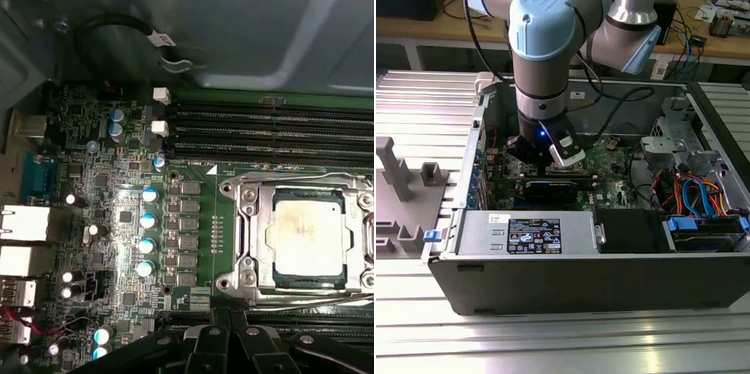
Along the camera's viewing axis, the green motherboard at (202, 256) is 17.7 cm out.
The distance between the camera and the cpu cover at (250, 234) comes out to 17.2 cm.
Depth-wise, of the surface at (188, 19) and the surface at (333, 136), the nearer is the surface at (188, 19).
